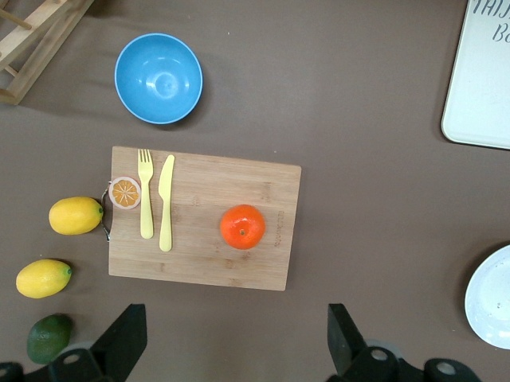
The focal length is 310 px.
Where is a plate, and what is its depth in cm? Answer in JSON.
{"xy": [488, 294], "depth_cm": 60.4}
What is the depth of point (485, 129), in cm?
55.8
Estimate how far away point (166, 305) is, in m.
0.593
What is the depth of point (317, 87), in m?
0.538
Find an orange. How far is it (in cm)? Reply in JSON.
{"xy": [243, 223], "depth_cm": 50.1}
